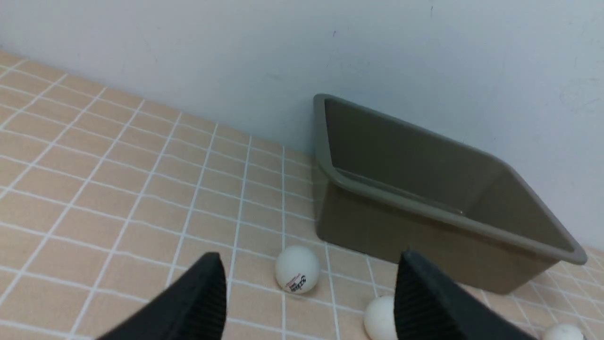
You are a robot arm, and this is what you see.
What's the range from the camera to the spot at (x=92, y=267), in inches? 12.1 inches.
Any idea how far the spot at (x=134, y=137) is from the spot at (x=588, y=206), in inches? 26.6 inches.
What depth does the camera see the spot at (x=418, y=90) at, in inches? 22.5 inches.
